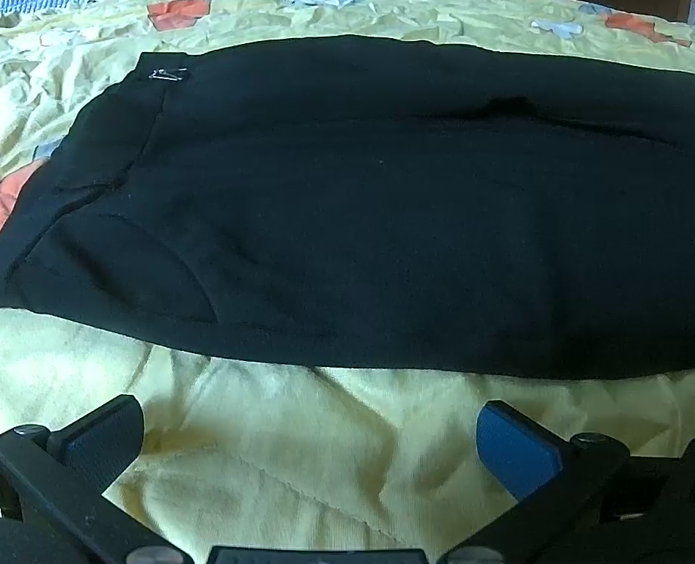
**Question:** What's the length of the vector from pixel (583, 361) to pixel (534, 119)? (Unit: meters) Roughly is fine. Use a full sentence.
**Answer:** The segment joining pixel (583, 361) and pixel (534, 119) has a length of 0.17 meters.

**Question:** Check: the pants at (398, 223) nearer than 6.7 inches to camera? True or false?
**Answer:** False

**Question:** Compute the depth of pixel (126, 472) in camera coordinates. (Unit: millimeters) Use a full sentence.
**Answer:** Along the camera's viewing axis, pixel (126, 472) is 138 millimeters out.

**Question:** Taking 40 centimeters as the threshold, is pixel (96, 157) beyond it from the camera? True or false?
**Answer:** False

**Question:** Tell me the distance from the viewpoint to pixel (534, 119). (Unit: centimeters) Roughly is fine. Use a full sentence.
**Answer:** Looking through the camera, pixel (534, 119) is about 28 centimeters away.

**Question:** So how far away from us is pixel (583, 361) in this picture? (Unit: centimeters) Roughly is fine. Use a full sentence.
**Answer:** In this image, the depth of pixel (583, 361) is roughly 17 centimeters.

